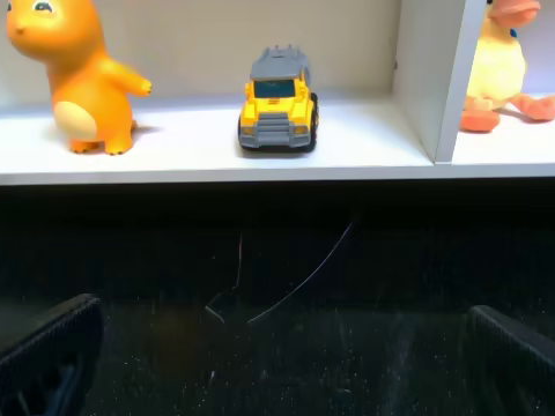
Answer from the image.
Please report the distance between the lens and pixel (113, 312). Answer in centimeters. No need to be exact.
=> Around 30 cm.
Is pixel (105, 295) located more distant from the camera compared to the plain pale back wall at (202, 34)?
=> No.
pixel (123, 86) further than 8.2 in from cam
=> Yes.
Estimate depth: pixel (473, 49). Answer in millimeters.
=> Its depth is about 248 mm.
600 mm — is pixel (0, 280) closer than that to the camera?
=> Yes.
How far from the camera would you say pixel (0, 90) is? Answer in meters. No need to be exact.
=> Maybe 0.49 m.
